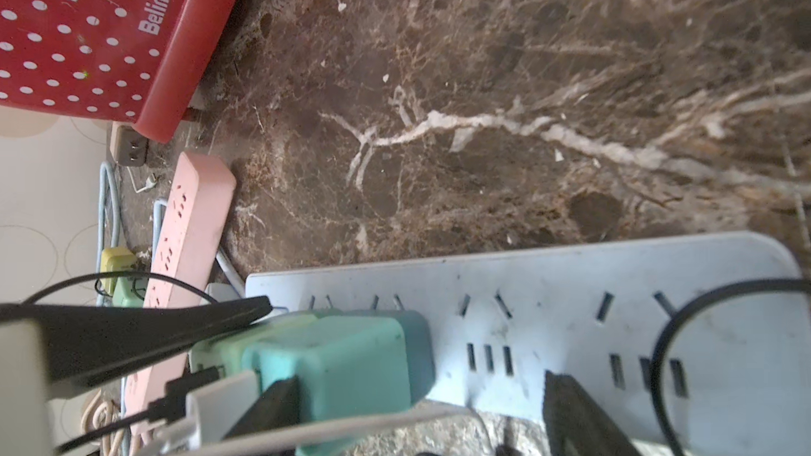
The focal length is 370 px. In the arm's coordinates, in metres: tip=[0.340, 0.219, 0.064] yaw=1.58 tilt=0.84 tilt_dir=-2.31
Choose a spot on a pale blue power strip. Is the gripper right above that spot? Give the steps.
Pale blue power strip: at (557, 316)
Where the gripper would land: (480, 365)
Gap right in the picture ≈ 0.024 m
Gap up in the picture ≈ 0.018 m
Picture right, in the arm's axes = (cos(yaw), sin(yaw)) = (cos(1.58), sin(1.58)) = (-0.009, 1.000)
Picture up, in the arm's axes = (-sin(yaw), cos(yaw)) = (-1.000, -0.009)
Move = gap right × picture right + gap up × picture up = 0.024 × (-0.009, 1.000) + 0.018 × (-1.000, -0.009) = (-0.018, 0.024) m
New position = tip + move = (0.340, 0.219) + (-0.018, 0.024) = (0.322, 0.243) m
Distance to move = √((-0.018)² + 0.024²) = 0.030 m
Lined up (within 0.02 m)? 0.030 ≥ 0.02, so no
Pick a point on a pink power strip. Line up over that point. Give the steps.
Pink power strip: at (192, 223)
Where the gripper would land: (480, 365)
Gap right in the picture ≈ -0.230 m
Gap up in the picture ≈ 0.035 m
Picture right, in the arm's axes = (cos(yaw), sin(yaw)) = (cos(1.58), sin(1.58)) = (-0.009, 1.000)
Picture up, in the arm's axes = (-sin(yaw), cos(yaw)) = (-1.000, -0.009)
Move = gap right × picture right + gap up × picture up = -0.230 × (-0.009, 1.000) + 0.035 × (-1.000, -0.009) = (-0.033, -0.230) m
New position = tip + move = (0.340, 0.219) + (-0.033, -0.230) = (0.307, -0.011) m
Distance to move = √((-0.033)² + (-0.230)²) = 0.232 m
Lined up to begin with (within 0.02 m)? 0.232 ≥ 0.02, so no
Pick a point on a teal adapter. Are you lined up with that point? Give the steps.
Teal adapter: at (348, 374)
Where the gripper would land: (480, 365)
Gap right in the picture ≈ -0.021 m
Gap up in the picture ≈ 0.002 m
Picture right, in the arm's axes = (cos(yaw), sin(yaw)) = (cos(1.58), sin(1.58)) = (-0.009, 1.000)
Picture up, in the arm's axes = (-sin(yaw), cos(yaw)) = (-1.000, -0.009)
Move = gap right × picture right + gap up × picture up = -0.021 × (-0.009, 1.000) + 0.002 × (-1.000, -0.009) = (-0.002, -0.021) m
New position = tip + move = (0.340, 0.219) + (-0.002, -0.021) = (0.338, 0.198) m
Distance to move = √((-0.002)² + (-0.021)²) = 0.021 m
Lined up (within 0.02 m)? 0.021 ≥ 0.02, so no
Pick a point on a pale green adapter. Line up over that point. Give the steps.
Pale green adapter: at (215, 350)
Where the gripper would land: (480, 365)
Gap right in the picture ≈ -0.076 m
Gap up in the picture ≈ -0.001 m
Picture right, in the arm's axes = (cos(yaw), sin(yaw)) = (cos(1.58), sin(1.58)) = (-0.009, 1.000)
Picture up, in the arm's axes = (-sin(yaw), cos(yaw)) = (-1.000, -0.009)
Move = gap right × picture right + gap up × picture up = -0.076 × (-0.009, 1.000) + (-0.001) × (-1.000, -0.009) = (0.002, -0.076) m
New position = tip + move = (0.340, 0.219) + (0.002, -0.076) = (0.342, 0.143) m
Distance to move = √(0.002² + (-0.076)²) = 0.076 m
Lined up to begin with (within 0.02 m)? 0.076 ≥ 0.02, so no
